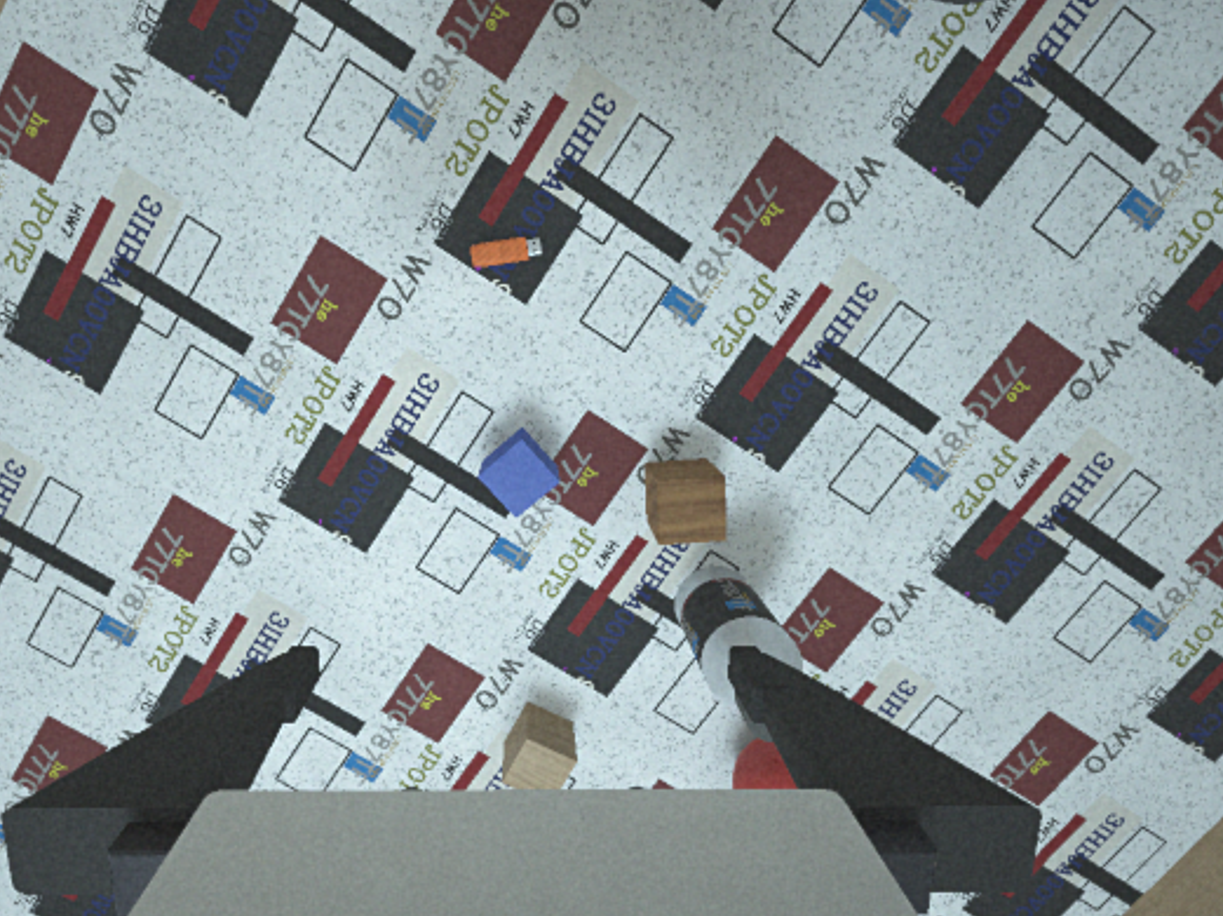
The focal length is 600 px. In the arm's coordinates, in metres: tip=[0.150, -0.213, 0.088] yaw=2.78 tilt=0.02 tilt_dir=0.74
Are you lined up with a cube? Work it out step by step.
Cube: pixel (519, 473)
Spot straight below the gripper: (527, 476)
Error right in the image ≈ -0.004 m
Error up in the image ≈ 0.002 m
Image right, in the arm's axes = (cos(yaw), sin(yaw)) = (cos(2.78), sin(2.78)) = (-0.935, 0.354)
Image up, in the arm's axes = (-sin(yaw), cos(yaw)) = (-0.354, -0.935)
Move = error right × image right + error up × image up = -0.004 × (-0.935, 0.354) + 0.002 × (-0.354, -0.935) = (0.003, -0.003) m
New position = tip + move = (0.150, -0.213) + (0.003, -0.003) = (0.153, -0.216) m
Length of the move = √(0.003² + (-0.003)²) = 0.004 m
Lined up (within 0.02 m)? 0.004 < 0.02, so yes
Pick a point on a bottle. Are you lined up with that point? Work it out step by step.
Bottle: pixel (726, 621)
Spot straight below the gripper: (527, 476)
Error right in the image ≈ 0.097 m
Error up in the image ≈ -0.066 m
Image right, in the arm's axes = (cos(yaw), sin(yaw)) = (cos(2.78), sin(2.78)) = (-0.935, 0.354)
Image up, in the arm's axes = (-sin(yaw), cos(yaw)) = (-0.354, -0.935)
Move = error right × image right + error up × image up = 0.097 × (-0.935, 0.354) + (-0.066) × (-0.354, -0.935) = (-0.067, 0.096) m
New position = tip + move = (0.150, -0.213) + (-0.067, 0.096) = (0.083, -0.117) m
Length of the move = √((-0.067)² + 0.096²) = 0.117 m
Lined up (within 0.02 m)? 0.117 ≥ 0.02, so no
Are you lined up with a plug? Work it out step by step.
Plug: pixel (505, 252)
Spot straight below the gripper: (527, 476)
Error right in the image ≈ -0.011 m
Error up in the image ≈ 0.111 m
Image right, in the arm's axes = (cos(yaw), sin(yaw)) = (cos(2.78), sin(2.78)) = (-0.935, 0.354)
Image up, in the arm's axes = (-sin(yaw), cos(yaw)) = (-0.354, -0.935)
Move = error right × image right + error up × image up = -0.011 × (-0.935, 0.354) + 0.111 × (-0.354, -0.935) = (-0.029, -0.108) m
New position = tip + move = (0.150, -0.213) + (-0.029, -0.108) = (0.121, -0.321) m
Length of the move = √((-0.029)² + (-0.108)²) = 0.112 m
Lined up (within 0.02 m)? 0.112 ≥ 0.02, so no
